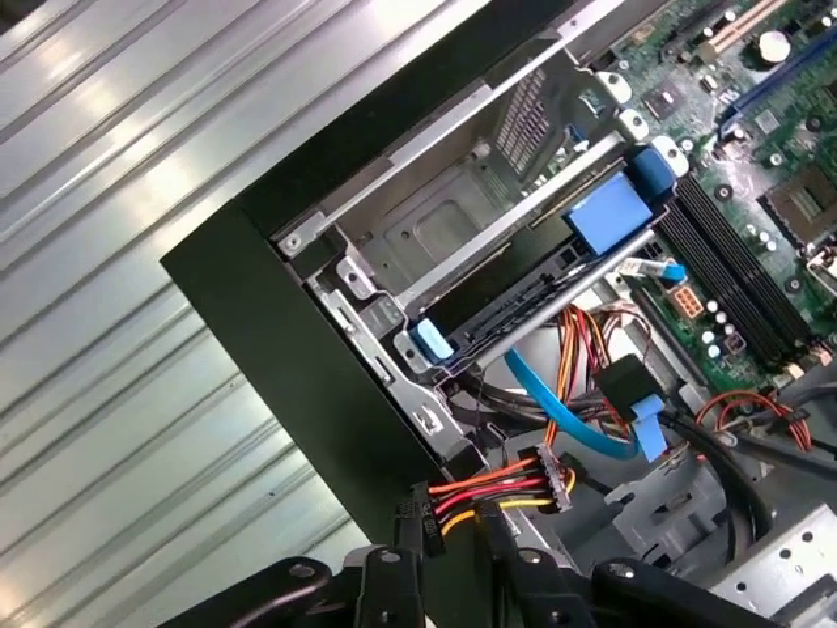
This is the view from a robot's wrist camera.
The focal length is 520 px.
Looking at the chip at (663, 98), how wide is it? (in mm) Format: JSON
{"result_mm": 22}
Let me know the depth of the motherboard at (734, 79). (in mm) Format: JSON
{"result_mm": 335}
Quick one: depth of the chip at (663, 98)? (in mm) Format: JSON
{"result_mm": 333}
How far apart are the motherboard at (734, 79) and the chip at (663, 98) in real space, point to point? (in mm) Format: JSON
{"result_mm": 49}
